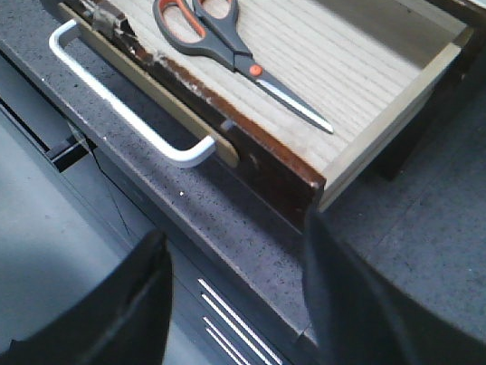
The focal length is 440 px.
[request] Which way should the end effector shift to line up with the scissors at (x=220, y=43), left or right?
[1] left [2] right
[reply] [1] left
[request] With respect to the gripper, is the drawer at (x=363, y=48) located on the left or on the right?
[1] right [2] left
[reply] [1] right
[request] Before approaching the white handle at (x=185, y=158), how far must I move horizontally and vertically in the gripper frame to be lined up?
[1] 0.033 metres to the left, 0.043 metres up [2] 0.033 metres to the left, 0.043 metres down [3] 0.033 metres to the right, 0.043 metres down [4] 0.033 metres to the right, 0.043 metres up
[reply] [2] 0.033 metres to the left, 0.043 metres down
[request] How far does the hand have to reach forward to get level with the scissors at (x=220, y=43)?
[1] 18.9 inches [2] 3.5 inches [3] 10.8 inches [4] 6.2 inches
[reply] [3] 10.8 inches
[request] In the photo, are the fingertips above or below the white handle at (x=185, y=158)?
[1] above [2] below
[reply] [2] below
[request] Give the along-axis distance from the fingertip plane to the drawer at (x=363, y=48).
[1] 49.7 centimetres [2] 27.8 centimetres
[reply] [2] 27.8 centimetres
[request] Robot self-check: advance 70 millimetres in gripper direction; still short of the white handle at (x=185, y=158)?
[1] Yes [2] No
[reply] [1] Yes
